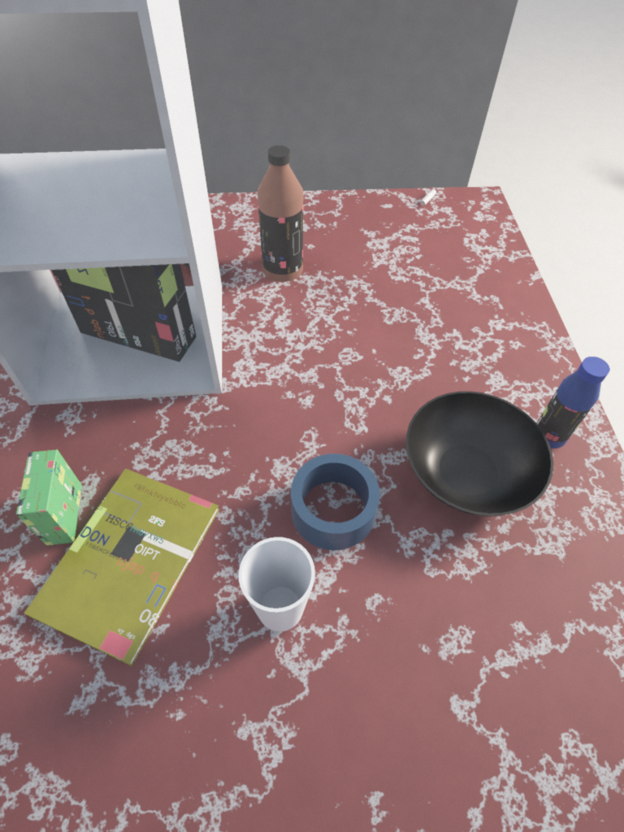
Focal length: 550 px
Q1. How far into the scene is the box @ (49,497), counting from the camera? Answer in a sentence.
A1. The camera's distance to the box @ (49,497) comes out to 571mm.

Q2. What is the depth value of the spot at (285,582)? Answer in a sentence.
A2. In this image, the depth of the spot at (285,582) is roughly 589mm.

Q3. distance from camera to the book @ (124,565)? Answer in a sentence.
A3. The estimated depth of the book @ (124,565) from the camera is 603mm.

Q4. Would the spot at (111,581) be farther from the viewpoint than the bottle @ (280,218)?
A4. No

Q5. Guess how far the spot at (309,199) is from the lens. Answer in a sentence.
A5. The spot at (309,199) appears at a camera distance of 1022mm.

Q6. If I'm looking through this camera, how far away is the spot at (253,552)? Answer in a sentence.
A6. The distance between the lens and the spot at (253,552) is 515mm.

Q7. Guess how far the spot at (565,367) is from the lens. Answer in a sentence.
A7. From the viewpoint of this photo, the spot at (565,367) is 794mm away.

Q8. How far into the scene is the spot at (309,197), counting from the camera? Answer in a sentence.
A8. From where the picture was taken, the spot at (309,197) is about 1027mm away.

